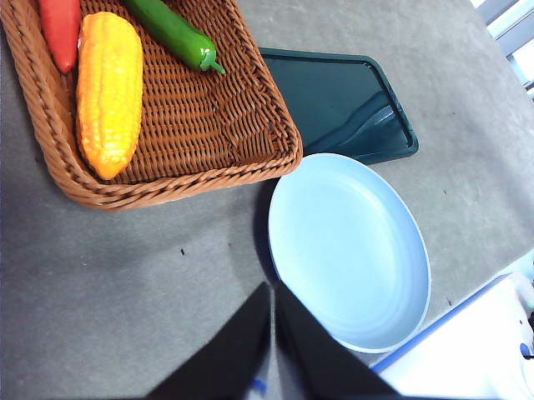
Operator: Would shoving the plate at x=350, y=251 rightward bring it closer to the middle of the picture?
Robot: no
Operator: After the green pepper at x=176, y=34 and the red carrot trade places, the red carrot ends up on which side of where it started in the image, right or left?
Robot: right
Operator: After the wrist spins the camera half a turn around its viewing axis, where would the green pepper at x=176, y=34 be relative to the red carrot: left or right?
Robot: left
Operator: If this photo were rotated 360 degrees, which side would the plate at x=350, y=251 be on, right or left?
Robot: right
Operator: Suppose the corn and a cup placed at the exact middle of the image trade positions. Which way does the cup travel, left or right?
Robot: left
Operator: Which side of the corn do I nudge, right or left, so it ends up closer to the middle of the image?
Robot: left
